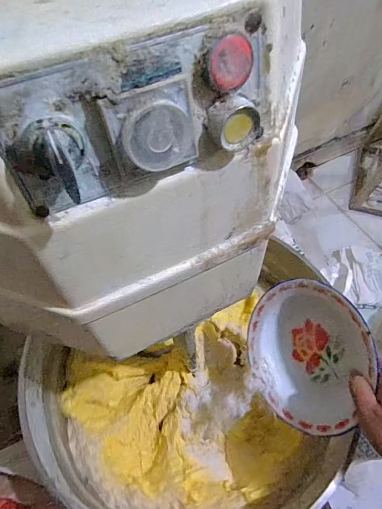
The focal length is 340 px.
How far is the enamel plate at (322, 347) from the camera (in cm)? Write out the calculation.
Edges: (315, 280), (316, 436)
Physical size ~ 20.5 cm
Size in pixels = sqrt((316 - 315)**2 + (436 - 280)**2) = 156 px
Distance = focal length * physical size / size in pixels = 340 * 20.5 / 156 = 44.7 cm
